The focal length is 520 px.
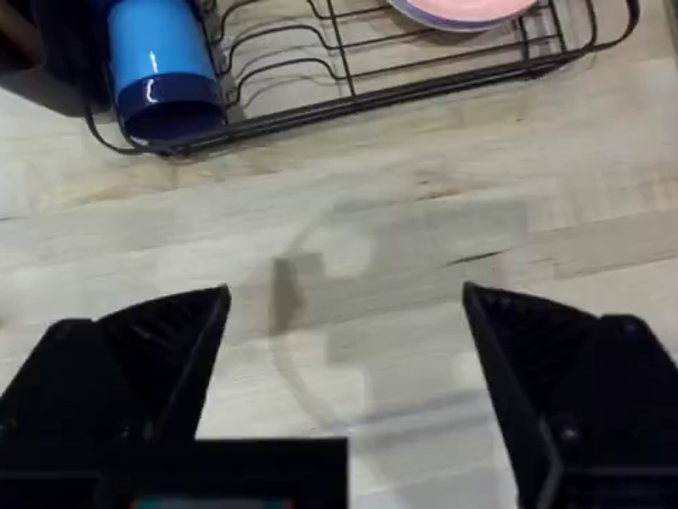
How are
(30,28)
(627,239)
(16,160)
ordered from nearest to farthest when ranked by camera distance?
1. (30,28)
2. (16,160)
3. (627,239)

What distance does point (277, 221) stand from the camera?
442mm

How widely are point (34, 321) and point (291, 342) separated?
0.21 meters

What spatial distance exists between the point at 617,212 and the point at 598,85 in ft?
0.38

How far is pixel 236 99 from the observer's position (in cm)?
44.2

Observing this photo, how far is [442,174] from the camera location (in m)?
0.45

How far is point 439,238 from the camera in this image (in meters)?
0.45

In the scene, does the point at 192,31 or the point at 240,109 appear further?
the point at 240,109

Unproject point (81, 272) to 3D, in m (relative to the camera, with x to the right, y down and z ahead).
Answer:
(-0.215, 0.015, 0.432)

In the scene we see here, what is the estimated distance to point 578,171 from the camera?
1.506ft

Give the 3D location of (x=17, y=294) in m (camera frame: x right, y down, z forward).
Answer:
(-0.266, 0.033, 0.428)

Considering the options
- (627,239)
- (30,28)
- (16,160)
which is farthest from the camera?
(627,239)

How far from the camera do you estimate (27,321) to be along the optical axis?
42.8cm

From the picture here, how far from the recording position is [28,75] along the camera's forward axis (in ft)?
1.02

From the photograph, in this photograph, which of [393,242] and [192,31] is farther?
[393,242]

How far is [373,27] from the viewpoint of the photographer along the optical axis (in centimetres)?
45.2

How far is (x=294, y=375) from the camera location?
0.44 metres

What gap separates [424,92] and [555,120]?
0.417 ft

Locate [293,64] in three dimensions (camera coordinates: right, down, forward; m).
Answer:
(-0.040, -0.165, 0.446)

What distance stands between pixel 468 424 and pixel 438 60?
1.048ft

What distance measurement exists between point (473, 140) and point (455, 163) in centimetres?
2.6

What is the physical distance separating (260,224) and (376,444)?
0.21m

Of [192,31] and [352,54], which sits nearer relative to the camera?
[192,31]
